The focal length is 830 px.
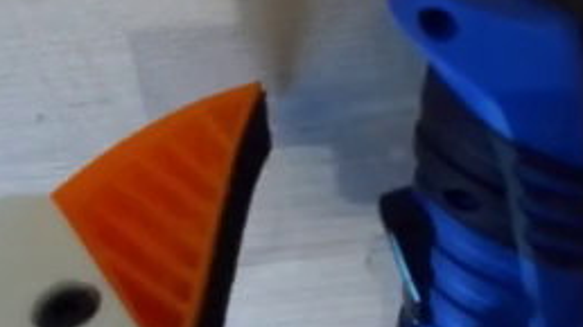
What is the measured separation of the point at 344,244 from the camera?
22.3cm

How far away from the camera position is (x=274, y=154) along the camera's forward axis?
0.681 ft

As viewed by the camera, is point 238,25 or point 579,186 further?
point 238,25

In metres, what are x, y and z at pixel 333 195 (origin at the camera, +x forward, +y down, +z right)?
(0.212, 0.008, 0.011)

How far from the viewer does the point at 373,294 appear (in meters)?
0.233

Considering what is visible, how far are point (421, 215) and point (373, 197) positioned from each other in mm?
41

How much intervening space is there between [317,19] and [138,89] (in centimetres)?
4.8

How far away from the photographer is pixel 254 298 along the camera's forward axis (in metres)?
0.243

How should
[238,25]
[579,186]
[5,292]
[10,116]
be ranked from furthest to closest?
[10,116] > [238,25] > [579,186] > [5,292]

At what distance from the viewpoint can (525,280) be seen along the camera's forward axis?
0.536 feet

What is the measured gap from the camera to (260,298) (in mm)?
242

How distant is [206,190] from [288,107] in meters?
0.050

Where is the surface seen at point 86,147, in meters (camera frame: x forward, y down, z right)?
(0.217, -0.004, -0.049)

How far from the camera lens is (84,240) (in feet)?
0.453

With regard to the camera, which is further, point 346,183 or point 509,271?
point 346,183

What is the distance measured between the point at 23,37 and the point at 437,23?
98mm

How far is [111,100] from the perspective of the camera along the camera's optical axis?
0.206 m

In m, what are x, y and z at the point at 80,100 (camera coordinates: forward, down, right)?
(0.208, -0.015, -0.049)

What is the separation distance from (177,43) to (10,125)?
0.052 metres

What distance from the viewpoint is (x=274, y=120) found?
0.201m

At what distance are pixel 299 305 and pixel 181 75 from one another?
0.080 meters

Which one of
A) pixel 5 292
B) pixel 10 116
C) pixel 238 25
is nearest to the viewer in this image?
pixel 5 292

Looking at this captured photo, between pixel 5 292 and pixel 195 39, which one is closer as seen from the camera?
pixel 5 292
